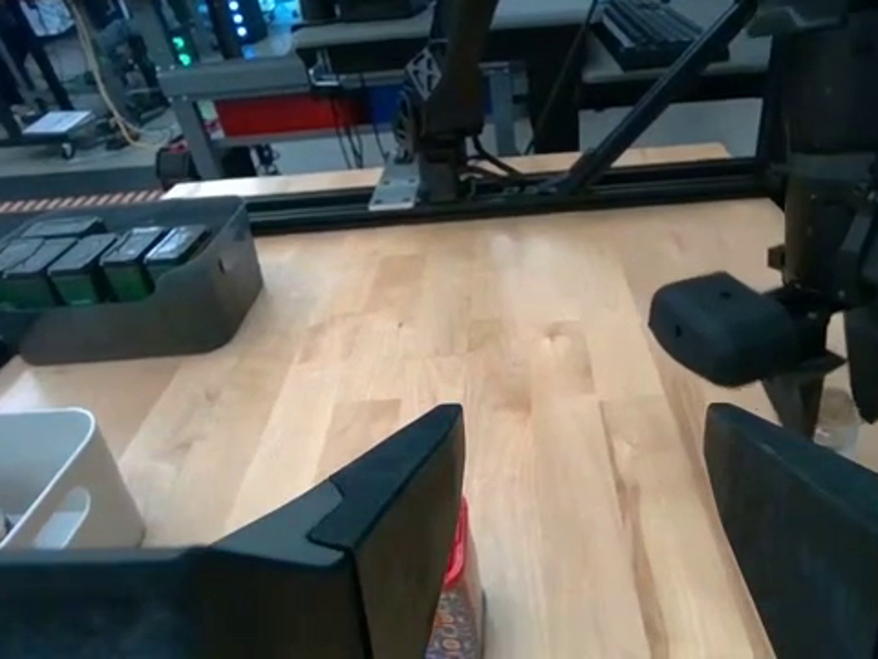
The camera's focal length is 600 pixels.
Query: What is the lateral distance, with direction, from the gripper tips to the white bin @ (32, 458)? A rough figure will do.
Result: 292 mm left.
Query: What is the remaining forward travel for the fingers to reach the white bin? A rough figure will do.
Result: About 191 mm.
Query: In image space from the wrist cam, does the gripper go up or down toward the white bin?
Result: Down.
